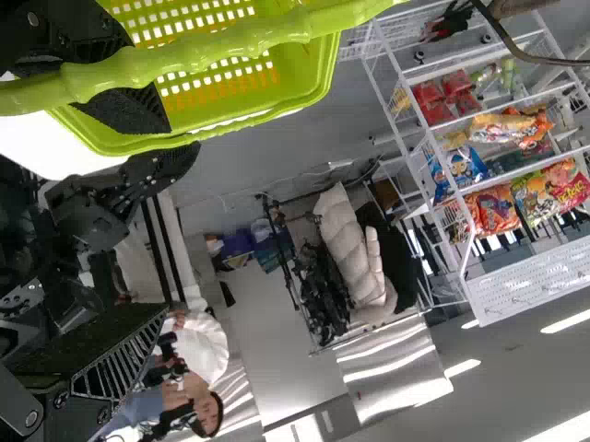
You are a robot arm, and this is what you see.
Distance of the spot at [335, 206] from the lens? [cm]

roughly 342.1cm

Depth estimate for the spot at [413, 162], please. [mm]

roughly 1689mm

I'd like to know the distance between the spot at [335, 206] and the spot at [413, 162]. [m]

roughly 1.748m

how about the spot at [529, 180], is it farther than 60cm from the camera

yes

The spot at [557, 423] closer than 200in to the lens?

yes

